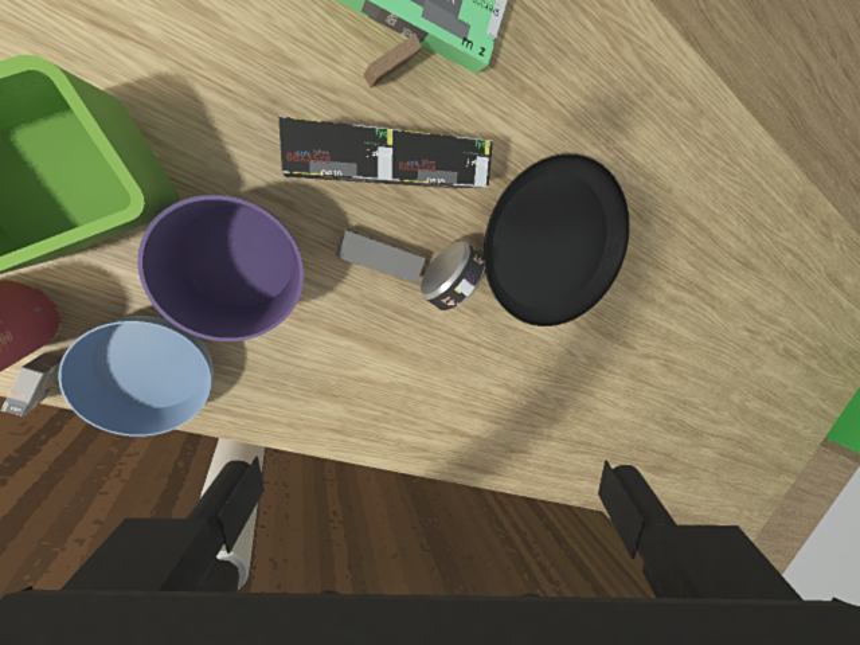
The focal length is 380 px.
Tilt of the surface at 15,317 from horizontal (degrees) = 90
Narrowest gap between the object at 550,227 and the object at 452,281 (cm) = 1.6
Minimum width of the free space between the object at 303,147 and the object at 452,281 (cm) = 6.1
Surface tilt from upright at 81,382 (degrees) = 13
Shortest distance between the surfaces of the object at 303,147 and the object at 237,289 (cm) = 3.6
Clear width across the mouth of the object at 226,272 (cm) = 12.6
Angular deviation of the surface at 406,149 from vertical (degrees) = 90
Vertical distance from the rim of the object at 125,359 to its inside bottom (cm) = 4.1
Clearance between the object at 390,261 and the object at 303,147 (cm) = 5.3
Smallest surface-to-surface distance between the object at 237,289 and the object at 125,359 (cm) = 2.5
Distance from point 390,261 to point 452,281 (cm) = 8.2
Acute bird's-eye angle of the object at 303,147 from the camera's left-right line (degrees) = 3
